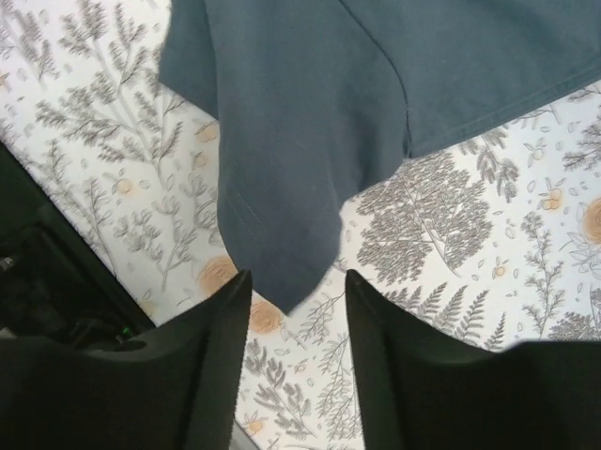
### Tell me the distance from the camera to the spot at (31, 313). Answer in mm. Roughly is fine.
264

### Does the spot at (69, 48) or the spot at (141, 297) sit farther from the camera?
spot at (141, 297)

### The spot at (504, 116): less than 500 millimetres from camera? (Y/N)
Y

